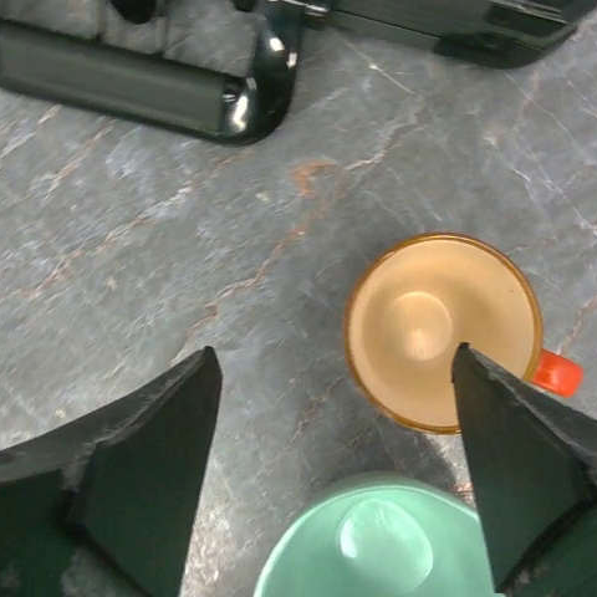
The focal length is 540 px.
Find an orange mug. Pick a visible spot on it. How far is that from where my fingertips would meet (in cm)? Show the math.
Where the fingertips would meet: pixel (336, 361), depth ≈ 15.0 cm
Orange mug: pixel (442, 295), depth ≈ 20.8 cm
Ahead = object depth − fingertip depth = 20.8 − 15.0 = 5.8 cm
Right of the fingertips ≈ 4.0 cm
Down from the fingertips ≈ -1.9 cm
Straight-line distance = √(ahead² + right² + down²) = √(5.8² + 4.0² + (-1.9)²) = 7.3 cm
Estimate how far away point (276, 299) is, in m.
0.225
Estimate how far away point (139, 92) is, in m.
0.204
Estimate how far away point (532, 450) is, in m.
0.088
